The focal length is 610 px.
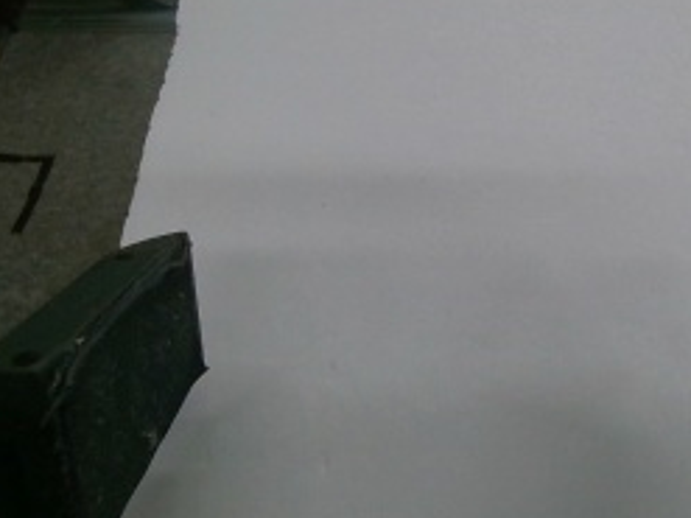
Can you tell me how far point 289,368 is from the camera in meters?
0.152

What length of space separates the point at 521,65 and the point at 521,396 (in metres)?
0.120

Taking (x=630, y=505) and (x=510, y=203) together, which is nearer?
(x=630, y=505)

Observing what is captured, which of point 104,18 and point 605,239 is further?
point 104,18

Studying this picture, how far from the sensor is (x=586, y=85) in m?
0.199

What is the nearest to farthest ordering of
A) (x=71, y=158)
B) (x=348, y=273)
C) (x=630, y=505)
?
(x=630, y=505) < (x=348, y=273) < (x=71, y=158)

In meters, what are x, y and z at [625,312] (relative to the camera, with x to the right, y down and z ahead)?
(0.074, 0.014, 0.153)

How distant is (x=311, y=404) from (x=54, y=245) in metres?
1.241

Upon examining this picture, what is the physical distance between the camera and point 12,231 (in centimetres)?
127.7

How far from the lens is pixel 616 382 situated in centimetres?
14.4

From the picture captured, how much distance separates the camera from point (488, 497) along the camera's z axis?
0.132 meters

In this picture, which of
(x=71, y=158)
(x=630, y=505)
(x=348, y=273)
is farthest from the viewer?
(x=71, y=158)

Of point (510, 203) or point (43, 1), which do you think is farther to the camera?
point (43, 1)

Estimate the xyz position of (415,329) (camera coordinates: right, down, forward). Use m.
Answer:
(0.018, 0.018, 0.155)

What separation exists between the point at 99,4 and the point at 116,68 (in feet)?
0.587

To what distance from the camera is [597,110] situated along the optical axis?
0.193 m

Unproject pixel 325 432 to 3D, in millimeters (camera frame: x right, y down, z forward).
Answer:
(-4, 40, 143)

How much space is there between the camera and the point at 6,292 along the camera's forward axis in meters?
1.199

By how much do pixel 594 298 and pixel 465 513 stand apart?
0.214 ft

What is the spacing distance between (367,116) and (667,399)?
120 mm

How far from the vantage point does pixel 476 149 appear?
0.186m

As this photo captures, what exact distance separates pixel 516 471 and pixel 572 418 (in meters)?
0.019

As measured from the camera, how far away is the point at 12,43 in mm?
1616
